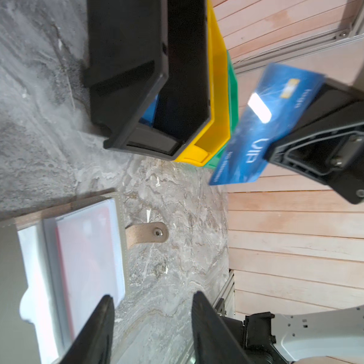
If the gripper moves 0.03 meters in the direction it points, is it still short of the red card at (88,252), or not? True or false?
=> True
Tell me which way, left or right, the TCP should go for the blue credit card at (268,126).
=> Right
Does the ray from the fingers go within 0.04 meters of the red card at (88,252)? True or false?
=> False
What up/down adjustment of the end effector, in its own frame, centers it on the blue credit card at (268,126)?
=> Up 0.059 meters
